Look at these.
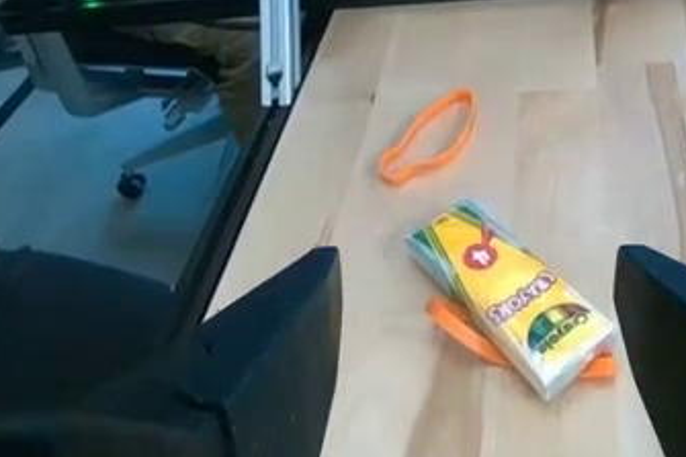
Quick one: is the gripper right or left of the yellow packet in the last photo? Left.
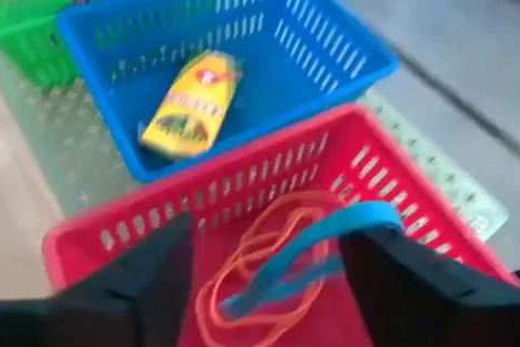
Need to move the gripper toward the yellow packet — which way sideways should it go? Left.
